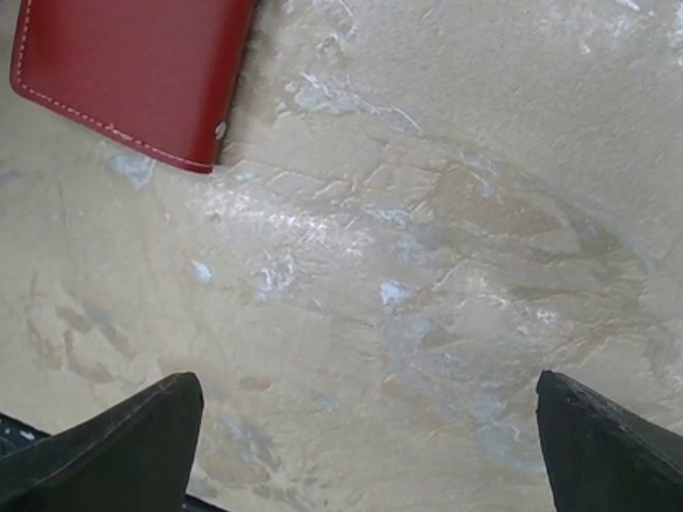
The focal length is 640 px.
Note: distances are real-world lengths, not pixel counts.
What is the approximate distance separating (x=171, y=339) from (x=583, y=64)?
0.602ft

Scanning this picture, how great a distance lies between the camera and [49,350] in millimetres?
291

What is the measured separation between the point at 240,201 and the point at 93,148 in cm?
6.6

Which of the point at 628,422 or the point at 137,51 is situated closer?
the point at 628,422

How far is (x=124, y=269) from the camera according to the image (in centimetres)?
26.4

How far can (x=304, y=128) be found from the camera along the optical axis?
0.721 feet

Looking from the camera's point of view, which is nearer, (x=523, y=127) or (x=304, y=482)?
(x=523, y=127)

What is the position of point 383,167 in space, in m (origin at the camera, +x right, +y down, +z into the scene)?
(0.014, -0.029, 0.212)

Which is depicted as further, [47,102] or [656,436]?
[47,102]

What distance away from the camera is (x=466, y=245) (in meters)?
0.208

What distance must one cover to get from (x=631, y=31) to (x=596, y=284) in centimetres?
7.3

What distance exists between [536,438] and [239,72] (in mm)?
160

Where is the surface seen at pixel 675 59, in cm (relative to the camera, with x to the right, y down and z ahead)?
(9.1, -5.4, 17.4)

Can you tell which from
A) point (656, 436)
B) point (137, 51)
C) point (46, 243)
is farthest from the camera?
point (46, 243)

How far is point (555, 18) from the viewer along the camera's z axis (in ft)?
0.600

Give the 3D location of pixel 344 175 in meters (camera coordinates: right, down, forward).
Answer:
(0.001, -0.027, 0.218)

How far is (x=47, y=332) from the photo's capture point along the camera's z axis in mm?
289

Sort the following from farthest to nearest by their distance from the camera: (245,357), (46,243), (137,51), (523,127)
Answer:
(46,243) → (245,357) → (137,51) → (523,127)

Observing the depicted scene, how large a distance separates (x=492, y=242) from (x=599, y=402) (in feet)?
0.309

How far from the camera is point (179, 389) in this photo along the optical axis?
132 millimetres

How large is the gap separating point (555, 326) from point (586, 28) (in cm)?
8.9

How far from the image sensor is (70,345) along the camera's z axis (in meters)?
0.286

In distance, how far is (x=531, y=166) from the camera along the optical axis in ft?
0.638
